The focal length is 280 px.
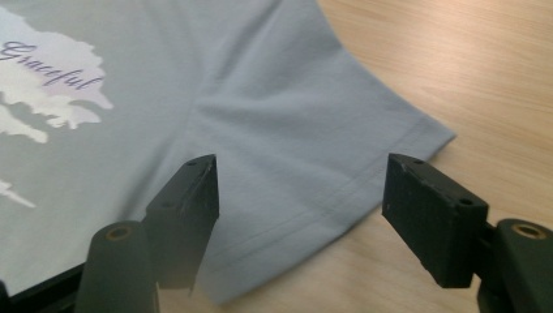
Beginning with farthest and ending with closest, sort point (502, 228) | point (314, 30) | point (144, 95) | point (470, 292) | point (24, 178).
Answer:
point (314, 30) > point (144, 95) > point (24, 178) > point (470, 292) > point (502, 228)

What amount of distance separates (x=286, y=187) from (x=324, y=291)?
1.92 inches

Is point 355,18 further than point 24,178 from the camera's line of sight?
Yes

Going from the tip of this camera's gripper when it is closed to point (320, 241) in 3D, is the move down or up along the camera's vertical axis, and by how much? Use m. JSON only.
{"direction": "down", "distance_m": 0.032}

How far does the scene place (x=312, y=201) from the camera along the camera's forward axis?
135mm

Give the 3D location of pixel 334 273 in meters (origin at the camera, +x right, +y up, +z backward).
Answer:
(0.025, -0.050, -0.119)

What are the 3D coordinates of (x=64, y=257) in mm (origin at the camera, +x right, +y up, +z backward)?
(-93, -44, -123)

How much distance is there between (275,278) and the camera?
119 mm

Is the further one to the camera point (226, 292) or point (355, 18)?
point (355, 18)

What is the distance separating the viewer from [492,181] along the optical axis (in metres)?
0.138

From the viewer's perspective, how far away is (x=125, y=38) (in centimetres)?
19.7

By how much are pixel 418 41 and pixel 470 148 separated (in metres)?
0.084

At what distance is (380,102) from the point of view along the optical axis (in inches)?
6.45

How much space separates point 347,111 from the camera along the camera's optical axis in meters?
0.161

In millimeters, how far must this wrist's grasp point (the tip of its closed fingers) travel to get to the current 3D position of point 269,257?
41

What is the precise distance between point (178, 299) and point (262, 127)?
92mm

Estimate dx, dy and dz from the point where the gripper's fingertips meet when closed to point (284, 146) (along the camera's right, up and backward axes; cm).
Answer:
(-0.4, 1.1, -3.8)

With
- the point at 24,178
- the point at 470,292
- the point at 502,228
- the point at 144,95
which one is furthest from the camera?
the point at 144,95

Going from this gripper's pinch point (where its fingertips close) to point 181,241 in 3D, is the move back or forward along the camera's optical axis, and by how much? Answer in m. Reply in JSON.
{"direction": "back", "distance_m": 0.043}

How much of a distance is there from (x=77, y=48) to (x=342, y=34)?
182 mm

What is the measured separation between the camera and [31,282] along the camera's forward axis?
4.64 inches

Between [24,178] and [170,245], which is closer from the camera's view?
[170,245]

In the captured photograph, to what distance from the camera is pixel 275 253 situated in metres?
0.124

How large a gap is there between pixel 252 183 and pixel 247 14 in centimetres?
13.5

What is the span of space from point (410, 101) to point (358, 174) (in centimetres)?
6.0

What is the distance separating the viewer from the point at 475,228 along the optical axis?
67mm

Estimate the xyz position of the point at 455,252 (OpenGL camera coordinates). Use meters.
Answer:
(0.044, -0.024, -0.069)
